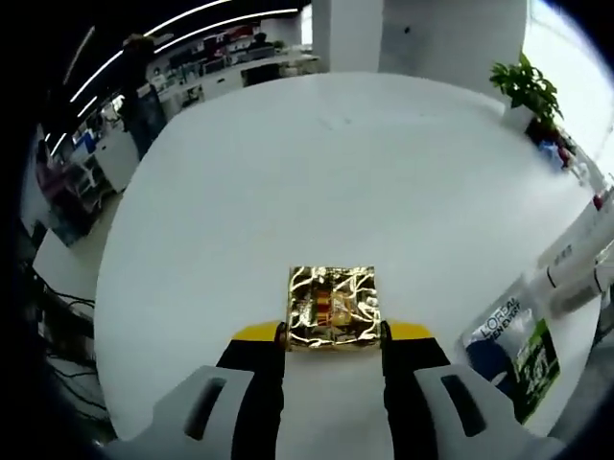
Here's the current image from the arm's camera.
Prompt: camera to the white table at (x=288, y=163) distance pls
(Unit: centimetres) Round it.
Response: The white table at (x=288, y=163) sits about 25 centimetres away.

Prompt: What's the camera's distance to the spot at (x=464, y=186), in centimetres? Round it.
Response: The depth is 23 centimetres.

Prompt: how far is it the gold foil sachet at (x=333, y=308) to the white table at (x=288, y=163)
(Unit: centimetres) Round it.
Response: They're about 20 centimetres apart.

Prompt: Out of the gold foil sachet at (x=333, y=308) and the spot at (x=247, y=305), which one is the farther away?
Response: My answer is the spot at (x=247, y=305).

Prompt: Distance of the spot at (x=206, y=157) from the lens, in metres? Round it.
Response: Maybe 0.28 metres.

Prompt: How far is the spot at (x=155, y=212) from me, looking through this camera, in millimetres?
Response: Approximately 214 millimetres.

